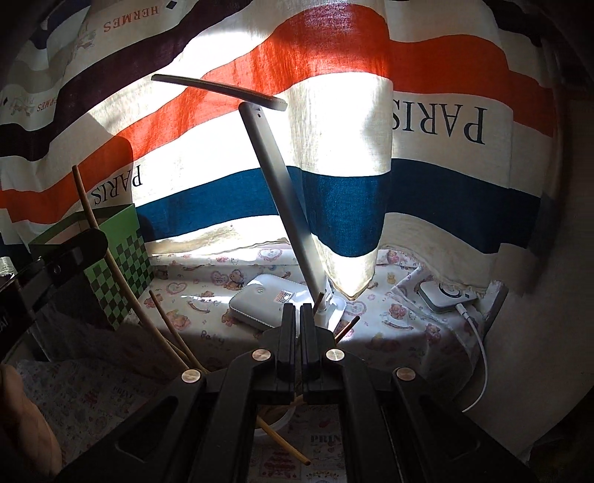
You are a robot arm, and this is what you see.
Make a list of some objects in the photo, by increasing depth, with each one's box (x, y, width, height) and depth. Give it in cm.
white bowl: [254, 406, 42, 38]; 17.5 cm
green checkered box: [29, 205, 124, 124]; 24.1 cm
white desk lamp: [152, 74, 194, 256]; 26.3 cm
white charger: [418, 281, 70, 132]; 27.5 cm

